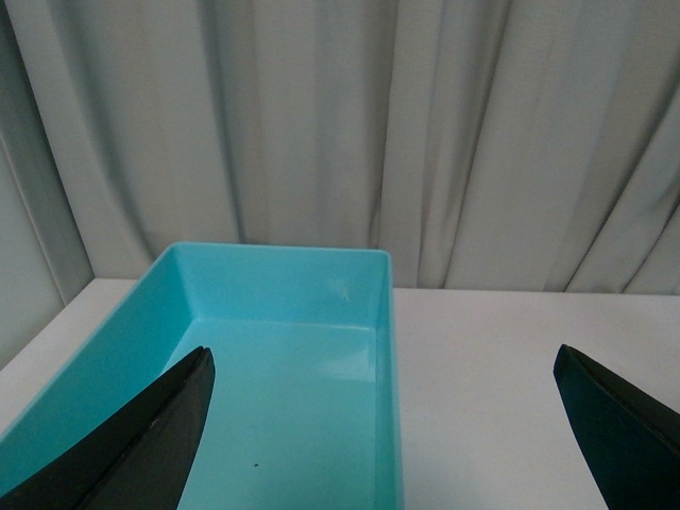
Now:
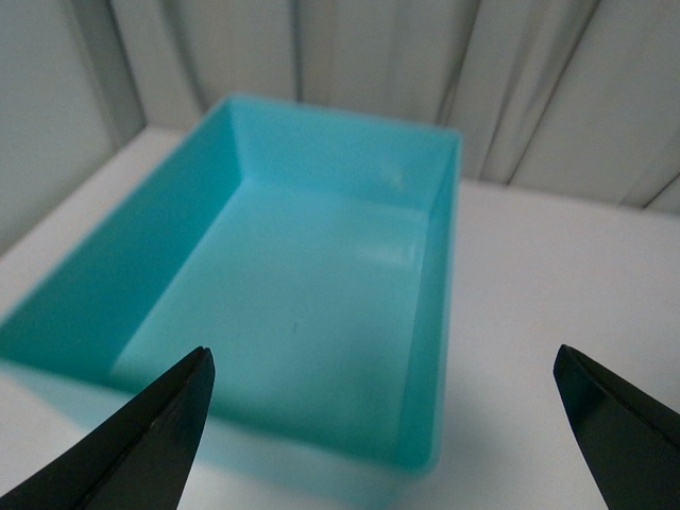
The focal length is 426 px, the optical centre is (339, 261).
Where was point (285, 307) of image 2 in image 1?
[246, 440]
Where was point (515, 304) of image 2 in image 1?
[470, 398]
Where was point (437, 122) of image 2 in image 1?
[369, 240]
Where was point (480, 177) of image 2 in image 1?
[417, 284]
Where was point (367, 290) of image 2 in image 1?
[326, 408]
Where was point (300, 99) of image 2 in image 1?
[242, 237]
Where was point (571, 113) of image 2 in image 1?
[479, 219]
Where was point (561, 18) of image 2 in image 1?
[450, 150]
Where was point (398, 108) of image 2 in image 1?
[332, 234]
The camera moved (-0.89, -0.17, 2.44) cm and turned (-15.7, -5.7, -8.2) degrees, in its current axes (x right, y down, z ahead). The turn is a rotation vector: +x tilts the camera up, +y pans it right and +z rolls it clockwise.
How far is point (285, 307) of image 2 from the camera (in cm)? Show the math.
In image 1: (246, 440)
Lens distortion: small
Corrected for the turn = (246, 440) rotated by (15.7, 5.7, 8.2) degrees = (280, 302)
Disparity in x = 280 - 285 = -5 px, too small to triangulate
Depth: about 37.1 cm
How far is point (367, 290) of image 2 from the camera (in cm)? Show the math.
In image 1: (326, 408)
Lens distortion: small
Corrected for the turn = (326, 408) rotated by (15.7, 5.7, 8.2) degrees = (356, 286)
Disparity in x = 356 - 367 = -11 px
Pixels from centre = 356 - 339 = 17 px
Depth = (focal length * move right - pixels from centre * move ahead) / disparity = (426 * (-0.89) - 17 * 2.44) / (-11) = (-379.14 - 41.48) / (-11) = -420.62 / (-11) = 38.2 cm
